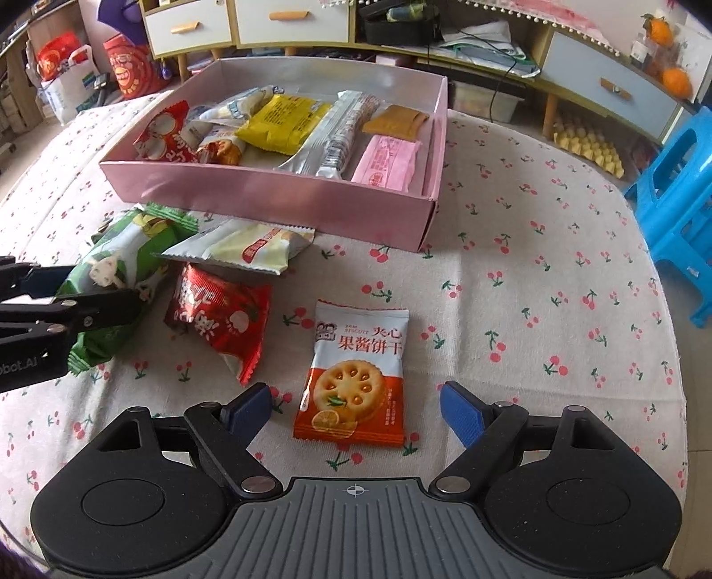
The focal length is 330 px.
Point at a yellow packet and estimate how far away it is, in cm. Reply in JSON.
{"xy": [288, 119], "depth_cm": 22.9}
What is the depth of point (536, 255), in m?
0.206
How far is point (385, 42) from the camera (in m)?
0.702
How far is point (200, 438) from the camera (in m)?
0.071
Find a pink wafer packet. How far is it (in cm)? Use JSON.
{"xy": [386, 165], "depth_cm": 20.1}
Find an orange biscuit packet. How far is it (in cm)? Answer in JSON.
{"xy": [352, 399], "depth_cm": 14.8}
